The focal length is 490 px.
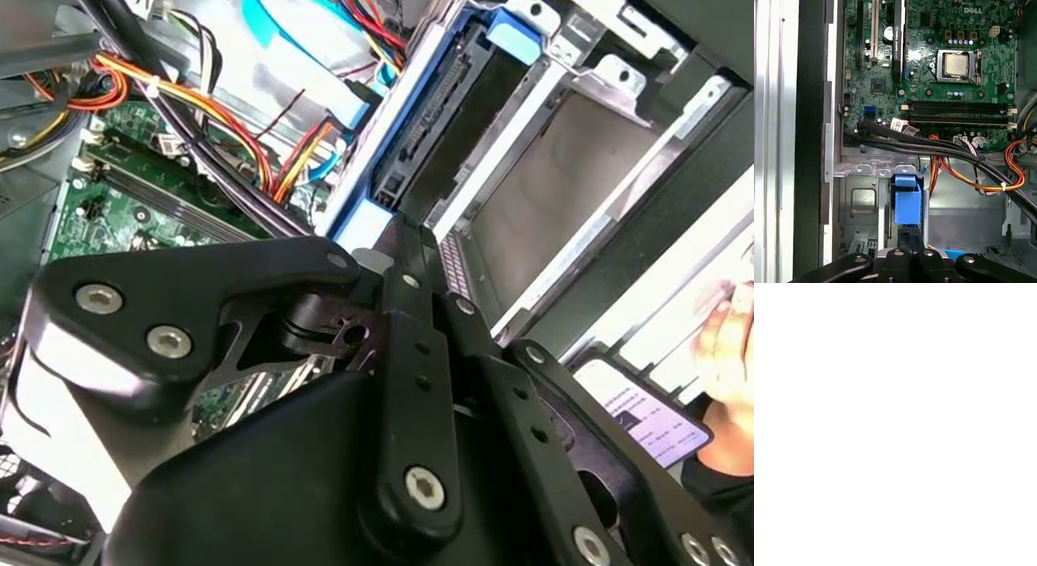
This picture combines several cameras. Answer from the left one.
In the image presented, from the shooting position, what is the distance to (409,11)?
0.282 m

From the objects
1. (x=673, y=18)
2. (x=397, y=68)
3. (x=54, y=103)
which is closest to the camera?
(x=673, y=18)

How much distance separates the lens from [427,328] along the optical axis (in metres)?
0.101

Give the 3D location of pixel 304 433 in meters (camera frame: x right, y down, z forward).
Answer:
(-0.011, 0.022, 0.073)

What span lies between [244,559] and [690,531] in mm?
76

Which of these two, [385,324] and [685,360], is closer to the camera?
[385,324]

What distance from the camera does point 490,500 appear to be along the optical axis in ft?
0.255

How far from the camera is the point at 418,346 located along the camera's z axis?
0.094 metres

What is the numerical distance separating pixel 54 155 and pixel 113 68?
15.3 centimetres

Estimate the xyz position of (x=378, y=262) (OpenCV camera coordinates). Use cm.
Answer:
(0.0, -0.5, 13.0)

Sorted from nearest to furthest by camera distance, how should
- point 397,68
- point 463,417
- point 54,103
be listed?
1. point 463,417
2. point 397,68
3. point 54,103

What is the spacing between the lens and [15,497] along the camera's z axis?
0.975 feet

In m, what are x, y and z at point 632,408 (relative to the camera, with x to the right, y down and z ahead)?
(0.219, 0.108, 0.424)

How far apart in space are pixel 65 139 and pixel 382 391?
32.6cm

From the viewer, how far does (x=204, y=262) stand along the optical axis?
3.55 inches

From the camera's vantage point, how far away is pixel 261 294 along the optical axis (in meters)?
0.096

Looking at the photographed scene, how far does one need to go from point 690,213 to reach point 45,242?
1.301ft

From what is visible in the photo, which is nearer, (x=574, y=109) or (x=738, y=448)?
(x=574, y=109)

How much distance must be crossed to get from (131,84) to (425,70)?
8.22 inches

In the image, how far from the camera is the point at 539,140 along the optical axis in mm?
305

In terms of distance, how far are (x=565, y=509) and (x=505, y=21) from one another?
13.4 centimetres

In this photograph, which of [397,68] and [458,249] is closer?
[397,68]

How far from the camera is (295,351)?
0.361ft
